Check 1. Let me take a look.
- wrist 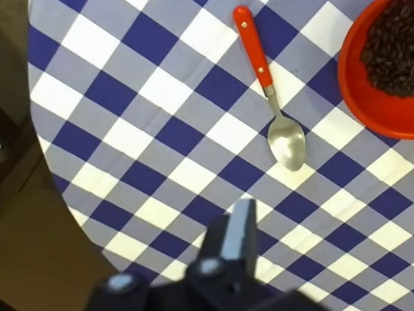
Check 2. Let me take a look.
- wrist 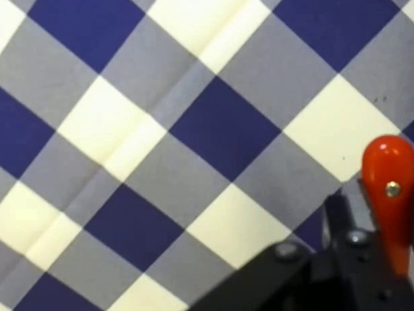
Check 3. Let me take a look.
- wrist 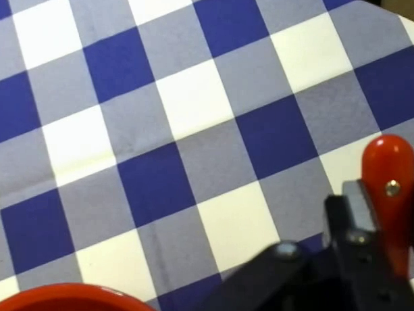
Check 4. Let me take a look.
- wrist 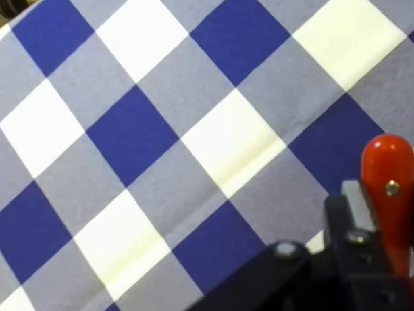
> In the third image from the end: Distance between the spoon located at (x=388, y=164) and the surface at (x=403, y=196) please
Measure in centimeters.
1.2 cm
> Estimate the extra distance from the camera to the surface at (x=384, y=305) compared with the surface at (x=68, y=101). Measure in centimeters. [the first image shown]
14.1 cm
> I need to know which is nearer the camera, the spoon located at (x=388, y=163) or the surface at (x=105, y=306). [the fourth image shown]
the spoon located at (x=388, y=163)
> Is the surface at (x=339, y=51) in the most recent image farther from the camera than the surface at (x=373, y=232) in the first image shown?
no
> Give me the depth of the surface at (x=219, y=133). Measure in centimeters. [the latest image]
26.5 cm
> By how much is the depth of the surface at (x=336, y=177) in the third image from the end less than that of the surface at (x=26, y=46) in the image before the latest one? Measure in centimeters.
12.1 cm
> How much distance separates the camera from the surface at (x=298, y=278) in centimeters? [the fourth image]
11.0 cm
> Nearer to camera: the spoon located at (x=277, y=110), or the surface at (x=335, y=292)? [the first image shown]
the spoon located at (x=277, y=110)
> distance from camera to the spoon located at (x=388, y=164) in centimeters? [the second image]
14.5 cm
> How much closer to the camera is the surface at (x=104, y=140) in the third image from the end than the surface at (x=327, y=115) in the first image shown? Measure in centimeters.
25.4 cm
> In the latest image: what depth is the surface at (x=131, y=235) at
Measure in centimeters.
27.4 cm
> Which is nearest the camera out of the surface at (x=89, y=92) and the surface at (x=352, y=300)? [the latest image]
the surface at (x=352, y=300)
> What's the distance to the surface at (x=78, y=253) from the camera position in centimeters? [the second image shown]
30.3 cm
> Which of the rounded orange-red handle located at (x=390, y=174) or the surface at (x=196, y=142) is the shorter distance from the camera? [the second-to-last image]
the rounded orange-red handle located at (x=390, y=174)
